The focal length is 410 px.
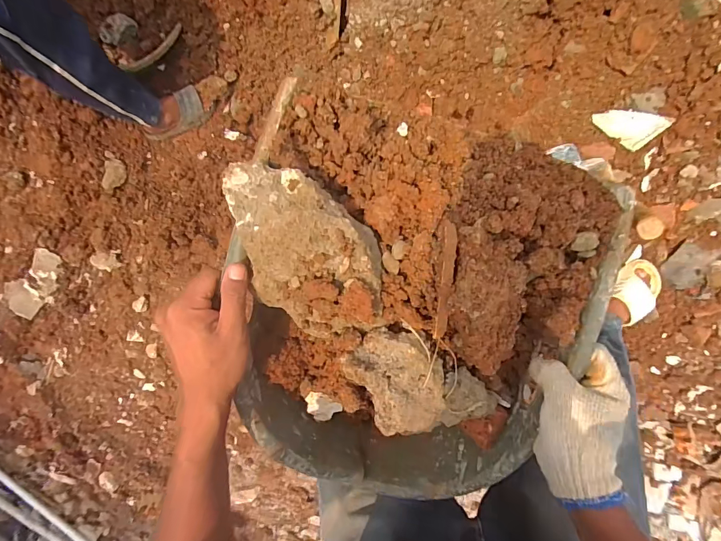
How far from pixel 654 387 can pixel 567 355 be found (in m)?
1.056

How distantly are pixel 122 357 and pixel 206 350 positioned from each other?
1327 mm

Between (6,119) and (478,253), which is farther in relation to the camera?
(6,119)

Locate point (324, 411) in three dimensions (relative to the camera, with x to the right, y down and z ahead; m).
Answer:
(-0.043, 0.169, 0.486)

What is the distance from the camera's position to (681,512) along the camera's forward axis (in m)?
1.242

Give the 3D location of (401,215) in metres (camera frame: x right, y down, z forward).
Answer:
(0.035, -0.047, 0.348)

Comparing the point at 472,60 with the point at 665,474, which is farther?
the point at 665,474

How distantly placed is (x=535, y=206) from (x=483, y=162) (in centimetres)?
6.6

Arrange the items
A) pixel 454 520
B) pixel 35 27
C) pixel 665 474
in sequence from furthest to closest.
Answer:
pixel 665 474 > pixel 35 27 > pixel 454 520

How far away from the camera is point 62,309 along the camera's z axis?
4.853 feet

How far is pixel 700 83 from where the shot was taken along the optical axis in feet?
2.891

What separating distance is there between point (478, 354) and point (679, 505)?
4.672 feet

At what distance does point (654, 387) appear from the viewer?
1.169 m

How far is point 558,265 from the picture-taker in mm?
365

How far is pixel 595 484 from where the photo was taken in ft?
1.102

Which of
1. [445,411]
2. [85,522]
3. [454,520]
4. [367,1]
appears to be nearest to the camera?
[445,411]

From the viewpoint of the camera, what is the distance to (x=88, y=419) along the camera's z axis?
152.0cm

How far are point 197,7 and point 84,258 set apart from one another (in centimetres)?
90.9

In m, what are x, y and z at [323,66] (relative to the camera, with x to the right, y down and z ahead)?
(-0.112, -0.614, 1.219)

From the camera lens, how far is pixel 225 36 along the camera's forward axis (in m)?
1.254

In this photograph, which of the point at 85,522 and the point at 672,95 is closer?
the point at 672,95

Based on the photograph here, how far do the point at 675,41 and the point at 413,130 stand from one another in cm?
84.8

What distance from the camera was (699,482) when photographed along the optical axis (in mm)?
1204
